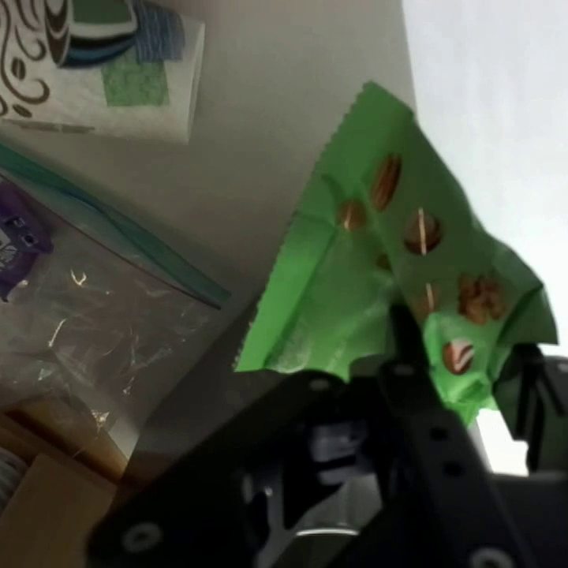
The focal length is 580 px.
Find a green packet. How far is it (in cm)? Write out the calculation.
Position in the image: (349, 264)
Edges: (291, 221), (555, 324)
Size in the image = sqrt((555 - 291)^2 + (324 - 221)^2) = 283 px
True size ≈ 7.8 cm
Distance = focal length * true size / size in the image = 580 * 7.8 / 283 = 16.0 cm
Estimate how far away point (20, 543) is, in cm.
35.3
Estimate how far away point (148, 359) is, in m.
0.39
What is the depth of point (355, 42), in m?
0.31
